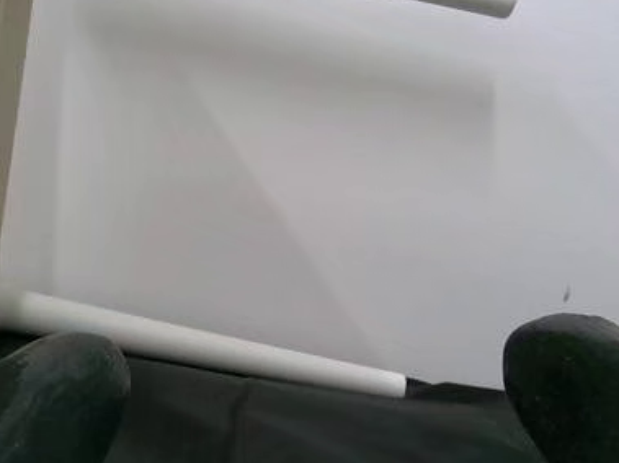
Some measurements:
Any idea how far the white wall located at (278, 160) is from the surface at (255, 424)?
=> I get 25.5 cm.
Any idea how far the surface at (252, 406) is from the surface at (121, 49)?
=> I get 32.8 cm.
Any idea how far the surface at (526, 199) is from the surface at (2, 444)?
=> I get 57.3 cm.
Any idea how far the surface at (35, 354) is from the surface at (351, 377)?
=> I get 47.8 cm.
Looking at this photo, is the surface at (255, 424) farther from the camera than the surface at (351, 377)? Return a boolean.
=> false
